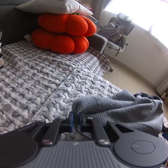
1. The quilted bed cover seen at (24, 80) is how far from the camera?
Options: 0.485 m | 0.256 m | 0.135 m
0.256 m
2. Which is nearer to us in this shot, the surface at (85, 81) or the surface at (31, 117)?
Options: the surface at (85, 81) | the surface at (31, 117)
the surface at (31, 117)
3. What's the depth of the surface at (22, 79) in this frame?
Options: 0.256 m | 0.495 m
0.256 m
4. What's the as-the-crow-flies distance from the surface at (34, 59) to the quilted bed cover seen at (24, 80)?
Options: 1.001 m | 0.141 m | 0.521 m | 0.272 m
0.141 m
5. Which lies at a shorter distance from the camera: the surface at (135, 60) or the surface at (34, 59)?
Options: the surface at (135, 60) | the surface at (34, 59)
the surface at (34, 59)
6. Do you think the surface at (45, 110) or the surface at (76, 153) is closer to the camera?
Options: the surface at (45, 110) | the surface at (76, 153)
the surface at (76, 153)
